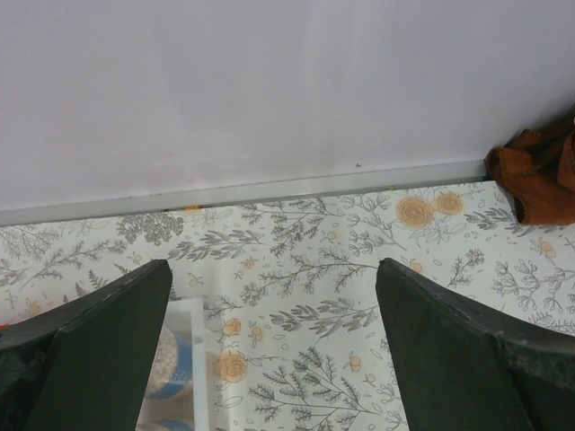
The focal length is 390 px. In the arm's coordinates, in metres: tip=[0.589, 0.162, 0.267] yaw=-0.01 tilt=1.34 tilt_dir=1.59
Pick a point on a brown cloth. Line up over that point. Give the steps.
Brown cloth: pixel (572, 170)
Where the gripper would land: (298, 356)
Offset right in the image ≈ 0.265 m
Offset up in the image ≈ 0.155 m
Image right, in the arm's axes = (cos(yaw), sin(yaw)) = (cos(-0.01), sin(-0.01)) = (1.000, -0.010)
Image up, in the arm's axes = (-sin(yaw), cos(yaw)) = (0.010, 1.000)
Move = offset right × image right + offset up × image up = 0.265 × (1.000, -0.010) + 0.155 × (0.010, 1.000) = (0.267, 0.152) m
Target = tip + move = (0.589, 0.162) + (0.267, 0.152) = (0.856, 0.314) m
Length of the move = √(0.267² + 0.152²) = 0.307 m
Lined up before moving (within 0.02 m)? 0.307 ≥ 0.02, so no
